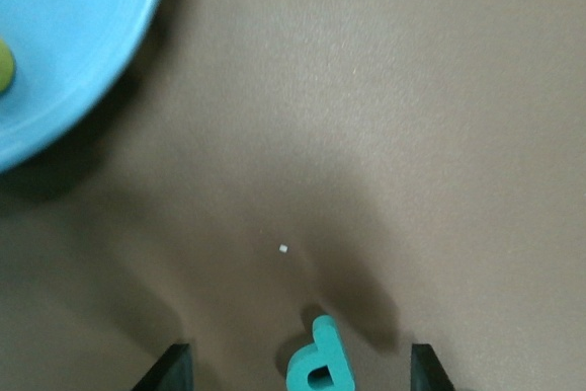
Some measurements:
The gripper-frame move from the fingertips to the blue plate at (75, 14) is 75 mm to the left, 129 mm up and 21 mm back.
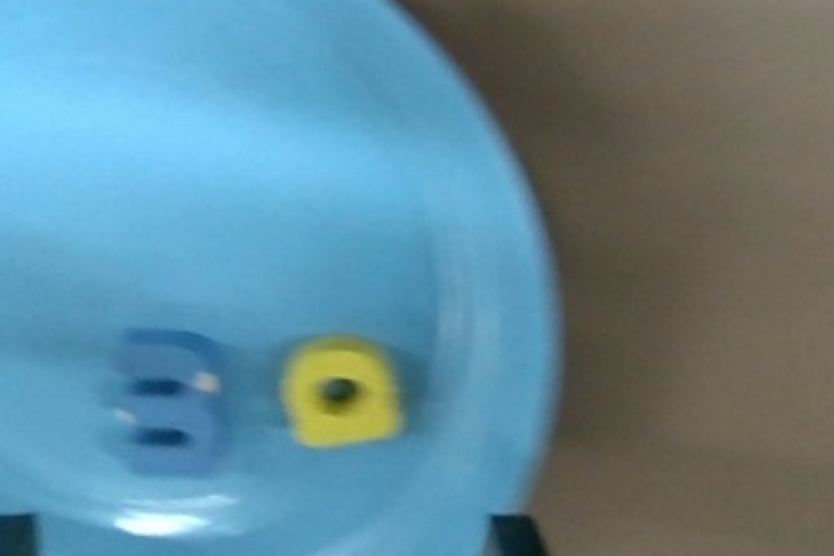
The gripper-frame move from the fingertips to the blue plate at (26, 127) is 55 mm to the left, 70 mm up and 58 mm forward.
